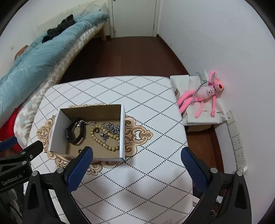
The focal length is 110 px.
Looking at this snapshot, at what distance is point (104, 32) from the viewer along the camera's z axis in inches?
58.91

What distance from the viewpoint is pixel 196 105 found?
657 mm

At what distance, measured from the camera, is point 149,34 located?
168.4 centimetres

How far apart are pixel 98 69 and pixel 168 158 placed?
4.040ft

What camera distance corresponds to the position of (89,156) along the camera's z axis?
0.098m

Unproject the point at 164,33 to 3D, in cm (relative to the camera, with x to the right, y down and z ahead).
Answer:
(48.1, -146.3, 138.3)

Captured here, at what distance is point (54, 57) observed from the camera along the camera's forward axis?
398 mm

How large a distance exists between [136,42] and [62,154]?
1949mm

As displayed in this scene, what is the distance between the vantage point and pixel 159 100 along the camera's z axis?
336 mm

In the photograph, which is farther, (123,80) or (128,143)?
(123,80)

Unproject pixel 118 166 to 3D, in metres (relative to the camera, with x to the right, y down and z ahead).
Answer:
(-0.044, 0.119, 0.238)

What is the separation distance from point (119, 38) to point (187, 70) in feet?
4.956

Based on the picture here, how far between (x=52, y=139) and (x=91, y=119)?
12.5 cm

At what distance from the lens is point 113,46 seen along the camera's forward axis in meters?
1.458

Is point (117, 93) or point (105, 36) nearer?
point (117, 93)

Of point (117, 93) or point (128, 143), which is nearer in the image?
point (128, 143)

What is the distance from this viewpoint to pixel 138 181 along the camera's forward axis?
221mm

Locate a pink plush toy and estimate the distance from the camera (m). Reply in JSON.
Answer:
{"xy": [205, 93], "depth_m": 0.606}
